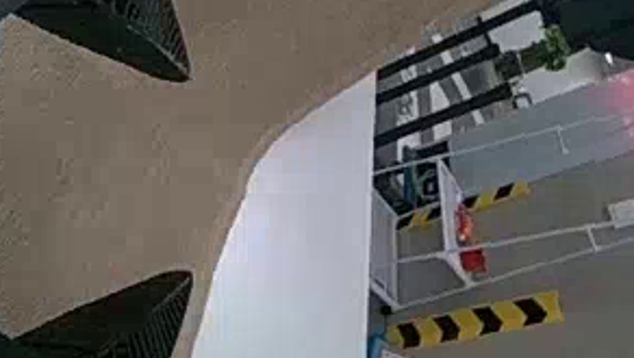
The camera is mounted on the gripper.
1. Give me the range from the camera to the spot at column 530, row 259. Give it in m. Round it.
2.0
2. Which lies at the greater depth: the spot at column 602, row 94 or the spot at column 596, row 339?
spot at column 602, row 94
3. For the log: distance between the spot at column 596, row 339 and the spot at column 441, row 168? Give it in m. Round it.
1.0
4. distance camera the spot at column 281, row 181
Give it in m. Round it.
0.4
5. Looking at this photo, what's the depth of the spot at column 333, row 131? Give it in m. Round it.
0.5
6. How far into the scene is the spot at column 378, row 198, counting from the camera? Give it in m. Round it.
2.5
